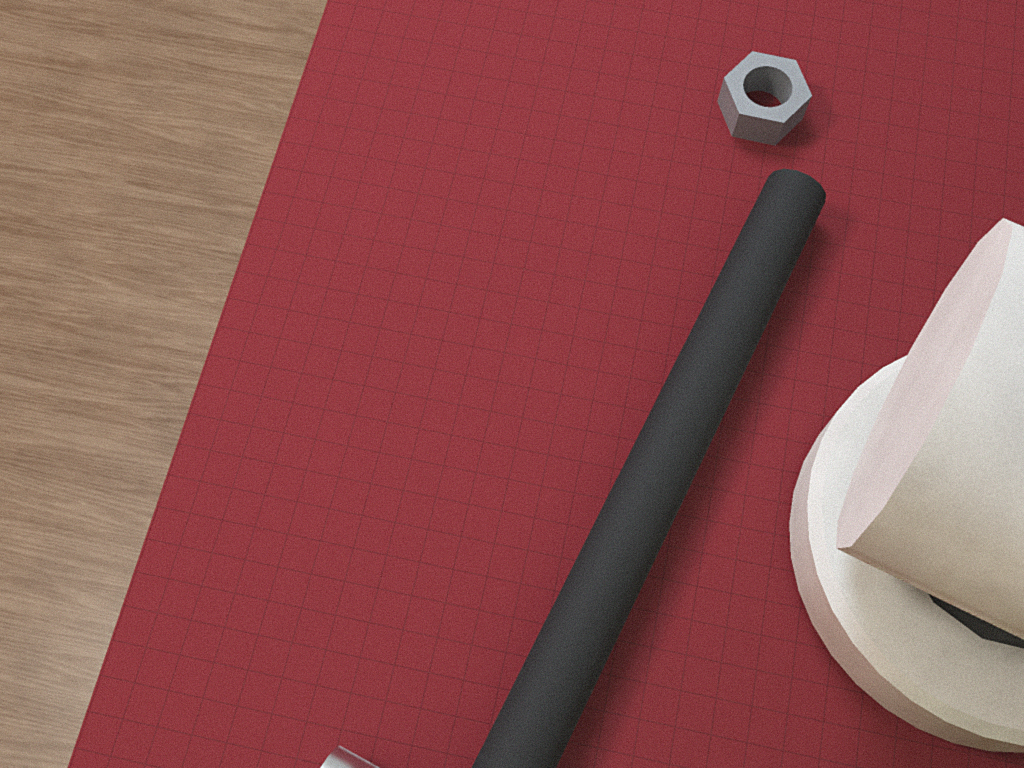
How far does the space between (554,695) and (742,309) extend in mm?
158

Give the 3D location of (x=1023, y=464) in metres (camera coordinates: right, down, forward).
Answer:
(0.127, 0.020, 0.283)

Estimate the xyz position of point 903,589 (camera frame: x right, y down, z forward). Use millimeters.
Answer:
(130, 68, 378)

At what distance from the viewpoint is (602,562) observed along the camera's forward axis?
1.281 ft

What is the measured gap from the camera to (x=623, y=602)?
38.9 centimetres

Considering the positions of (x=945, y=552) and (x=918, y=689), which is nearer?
(x=945, y=552)

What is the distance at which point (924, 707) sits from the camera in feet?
1.21

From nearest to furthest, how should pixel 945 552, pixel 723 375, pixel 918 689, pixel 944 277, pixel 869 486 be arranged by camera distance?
1. pixel 945 552
2. pixel 869 486
3. pixel 918 689
4. pixel 723 375
5. pixel 944 277

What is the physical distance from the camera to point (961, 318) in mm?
320

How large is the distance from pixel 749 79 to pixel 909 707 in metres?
0.26

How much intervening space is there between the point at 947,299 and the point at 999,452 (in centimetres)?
9.0

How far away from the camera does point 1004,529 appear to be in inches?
11.43

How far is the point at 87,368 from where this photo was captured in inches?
47.48

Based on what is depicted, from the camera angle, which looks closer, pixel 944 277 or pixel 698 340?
pixel 698 340

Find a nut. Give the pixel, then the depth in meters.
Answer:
(771, 81), 0.484 meters

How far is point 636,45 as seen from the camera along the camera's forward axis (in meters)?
0.50

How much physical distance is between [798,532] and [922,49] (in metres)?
0.24

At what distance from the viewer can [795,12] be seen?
1.664 ft
